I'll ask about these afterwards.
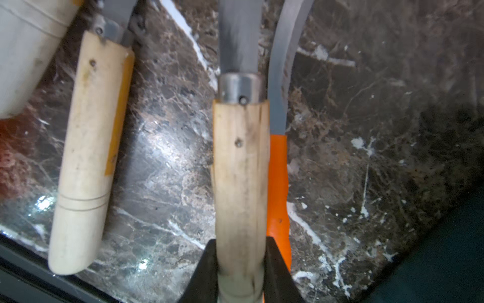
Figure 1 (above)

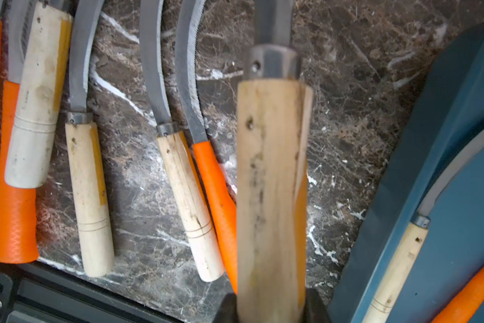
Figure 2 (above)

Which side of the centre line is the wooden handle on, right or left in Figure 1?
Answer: Left.
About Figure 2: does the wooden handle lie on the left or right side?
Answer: Left.
